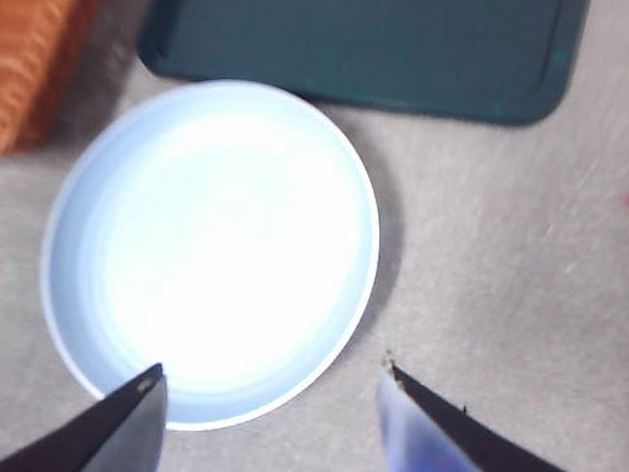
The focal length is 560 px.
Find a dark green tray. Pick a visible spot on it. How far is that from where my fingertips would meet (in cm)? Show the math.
Where the fingertips would meet: pixel (272, 377), depth: about 13.4 cm
Dark green tray: pixel (476, 45), depth: about 31.8 cm
Forward = object depth - fingertip depth = 31.8 - 13.4 = 18.4 cm
Right of the fingertips: about 11.4 cm
Down from the fingertips: about -15.2 cm
Total distance = sqrt(forward^2 + right^2 + down^2) = sqrt(18.4^2 + 11.4^2 + (-15.2)^2) = 26.4 cm
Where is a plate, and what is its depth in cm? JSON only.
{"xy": [211, 240], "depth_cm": 33.9}
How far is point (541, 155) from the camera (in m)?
0.298
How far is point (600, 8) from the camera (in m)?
0.307
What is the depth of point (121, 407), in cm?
10.4
